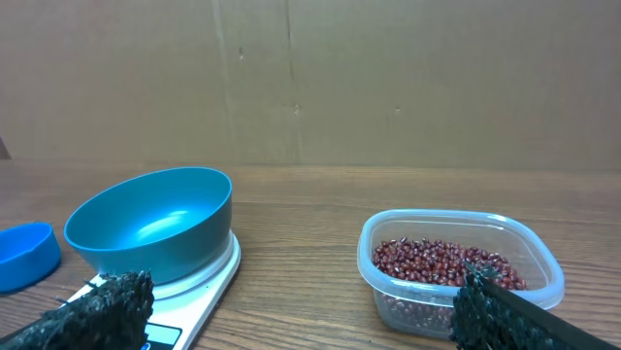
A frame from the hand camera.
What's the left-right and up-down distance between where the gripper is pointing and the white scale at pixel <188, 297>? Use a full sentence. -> The offset is 0.121 m to the left and 0.173 m down.
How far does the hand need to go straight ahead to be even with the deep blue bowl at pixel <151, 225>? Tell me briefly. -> Looks like 0.265 m.
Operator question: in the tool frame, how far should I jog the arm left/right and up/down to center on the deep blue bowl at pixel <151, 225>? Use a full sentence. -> The gripper should go 0.202 m to the left and 0.156 m down.
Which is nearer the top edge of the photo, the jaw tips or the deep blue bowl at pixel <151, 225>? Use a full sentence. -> The deep blue bowl at pixel <151, 225> is nearer the top of the photo than the jaw tips.
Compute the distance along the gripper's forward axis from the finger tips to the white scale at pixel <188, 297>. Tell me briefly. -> 0.163 m or so.
